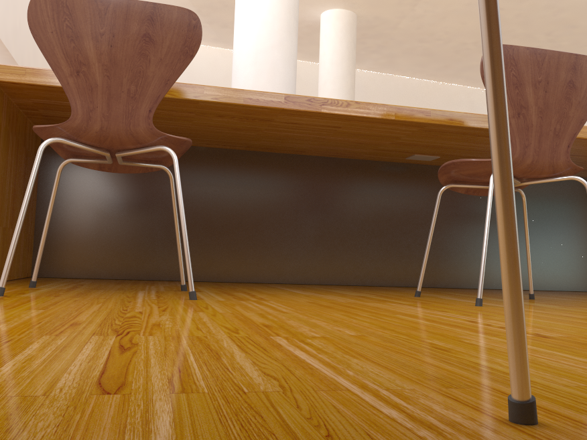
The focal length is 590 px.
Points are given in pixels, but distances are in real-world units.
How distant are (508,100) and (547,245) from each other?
1.47m

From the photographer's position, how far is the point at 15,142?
1907mm

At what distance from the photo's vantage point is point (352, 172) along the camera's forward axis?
2.62m

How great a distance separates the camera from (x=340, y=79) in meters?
6.70

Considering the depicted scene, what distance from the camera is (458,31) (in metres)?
7.21

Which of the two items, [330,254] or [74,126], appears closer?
[74,126]

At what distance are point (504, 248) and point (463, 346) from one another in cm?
39

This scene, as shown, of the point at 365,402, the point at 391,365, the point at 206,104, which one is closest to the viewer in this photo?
the point at 365,402

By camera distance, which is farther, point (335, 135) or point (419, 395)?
point (335, 135)

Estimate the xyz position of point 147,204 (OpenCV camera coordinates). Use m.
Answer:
(-0.59, -0.06, 2.41)

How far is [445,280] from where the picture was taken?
2691 millimetres

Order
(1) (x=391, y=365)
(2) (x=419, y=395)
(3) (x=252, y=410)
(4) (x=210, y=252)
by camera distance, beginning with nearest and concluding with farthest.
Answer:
(3) (x=252, y=410) → (2) (x=419, y=395) → (1) (x=391, y=365) → (4) (x=210, y=252)

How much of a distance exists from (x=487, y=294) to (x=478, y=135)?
1.95 ft

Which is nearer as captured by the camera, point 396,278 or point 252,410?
point 252,410

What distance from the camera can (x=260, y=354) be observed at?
1.99 feet

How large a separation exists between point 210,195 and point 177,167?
1.06m

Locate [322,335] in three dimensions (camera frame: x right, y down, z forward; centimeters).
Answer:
(4, 15, 78)

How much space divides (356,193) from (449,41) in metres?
5.61

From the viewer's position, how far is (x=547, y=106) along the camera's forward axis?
5.22ft

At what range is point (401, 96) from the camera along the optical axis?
8.76 meters

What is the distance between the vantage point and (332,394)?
1.42ft

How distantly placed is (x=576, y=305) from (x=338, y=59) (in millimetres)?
5431

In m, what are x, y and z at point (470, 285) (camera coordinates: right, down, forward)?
(0.81, 0.30, 2.72)
